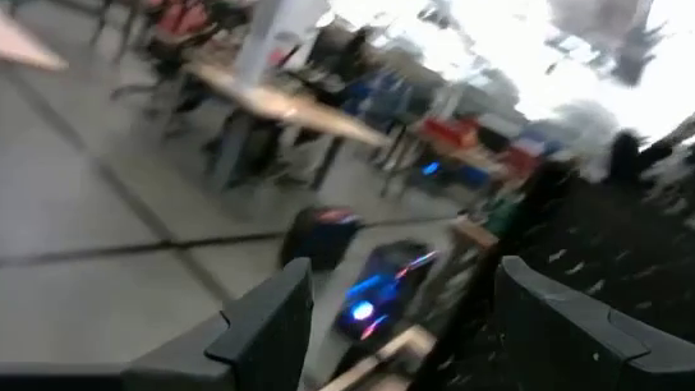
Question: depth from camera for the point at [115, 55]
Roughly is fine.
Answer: Roughly 4.97 metres

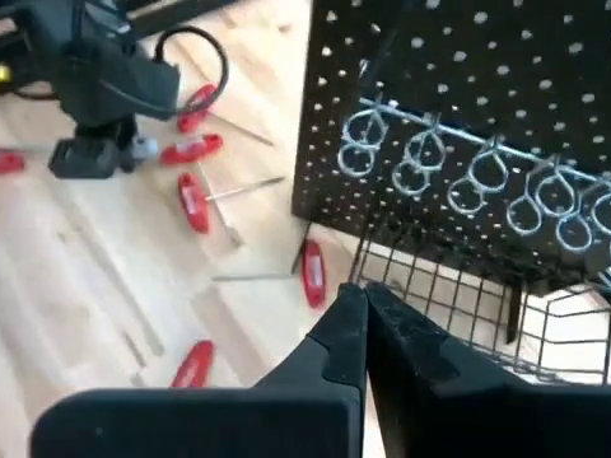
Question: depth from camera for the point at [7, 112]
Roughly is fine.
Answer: Roughly 0.53 metres

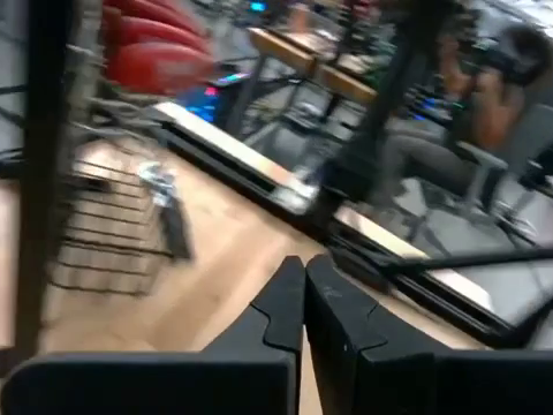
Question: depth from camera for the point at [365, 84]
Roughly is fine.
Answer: Roughly 1.79 metres

